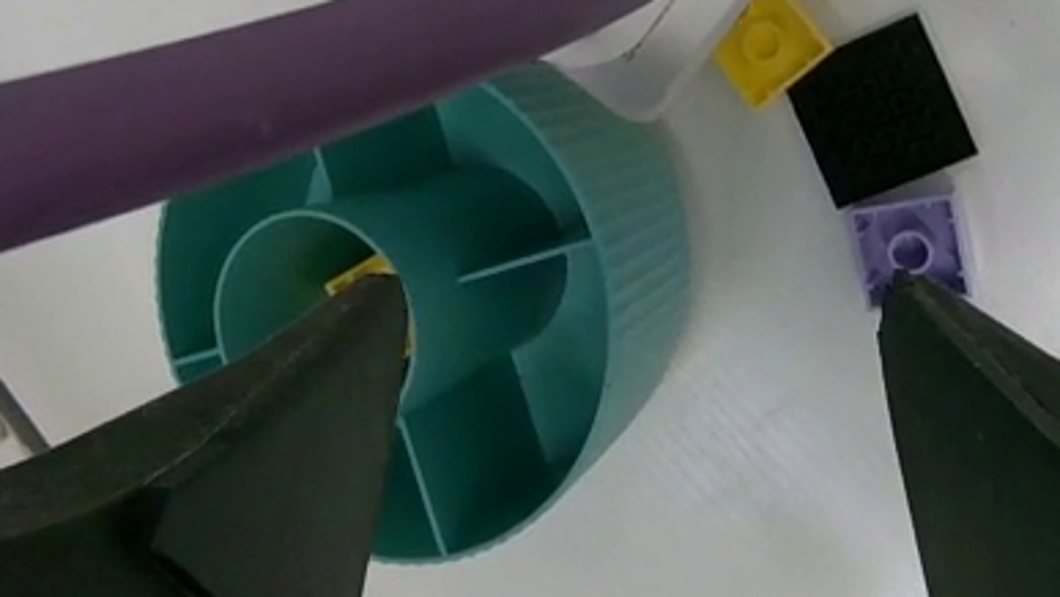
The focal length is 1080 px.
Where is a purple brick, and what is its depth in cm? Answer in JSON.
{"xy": [910, 234], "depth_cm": 32.1}
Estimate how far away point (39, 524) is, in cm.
6.6
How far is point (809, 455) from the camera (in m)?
0.360
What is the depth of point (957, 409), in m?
0.114
